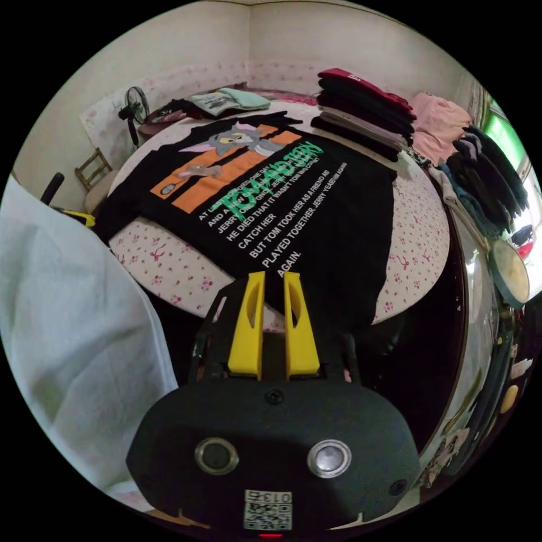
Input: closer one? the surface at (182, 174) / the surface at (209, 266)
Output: the surface at (209, 266)
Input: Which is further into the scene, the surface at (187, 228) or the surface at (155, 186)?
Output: the surface at (155, 186)
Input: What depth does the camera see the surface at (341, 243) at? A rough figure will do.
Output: roughly 9 inches
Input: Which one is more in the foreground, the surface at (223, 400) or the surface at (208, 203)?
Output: the surface at (223, 400)
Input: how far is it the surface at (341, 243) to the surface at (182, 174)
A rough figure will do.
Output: roughly 15 inches
